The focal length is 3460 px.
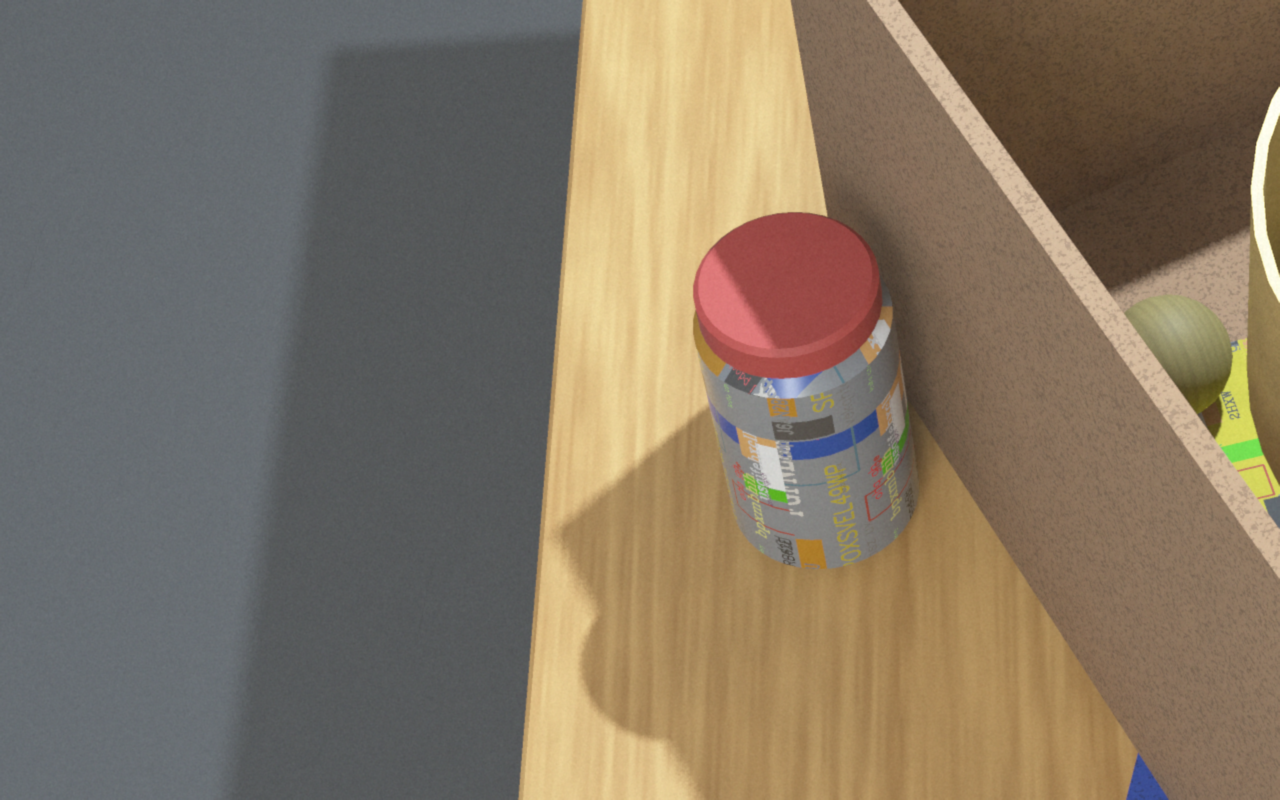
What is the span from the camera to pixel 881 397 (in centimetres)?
112.8

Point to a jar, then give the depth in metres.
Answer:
(806,389), 1.106 metres

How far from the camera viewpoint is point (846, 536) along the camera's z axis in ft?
3.835

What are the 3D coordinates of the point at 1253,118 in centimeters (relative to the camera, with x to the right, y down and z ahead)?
(22.6, -10.4, 127.5)

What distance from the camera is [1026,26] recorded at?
118.5cm

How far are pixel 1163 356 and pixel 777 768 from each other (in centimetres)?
18.8

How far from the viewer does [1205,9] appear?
47.98 inches

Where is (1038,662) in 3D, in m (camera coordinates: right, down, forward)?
(0.133, 0.088, 1.154)

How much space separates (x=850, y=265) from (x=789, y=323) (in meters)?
0.029

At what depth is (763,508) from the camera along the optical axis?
45.83 inches

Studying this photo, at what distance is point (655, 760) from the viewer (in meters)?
1.153

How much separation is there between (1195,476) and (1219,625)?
6.0 centimetres

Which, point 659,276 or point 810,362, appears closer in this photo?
point 810,362

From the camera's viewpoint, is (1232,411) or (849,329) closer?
(849,329)

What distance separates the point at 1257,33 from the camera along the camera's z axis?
1.240 metres

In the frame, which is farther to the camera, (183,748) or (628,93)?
(183,748)

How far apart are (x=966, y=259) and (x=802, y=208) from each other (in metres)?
0.230

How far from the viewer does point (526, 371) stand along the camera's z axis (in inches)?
88.79
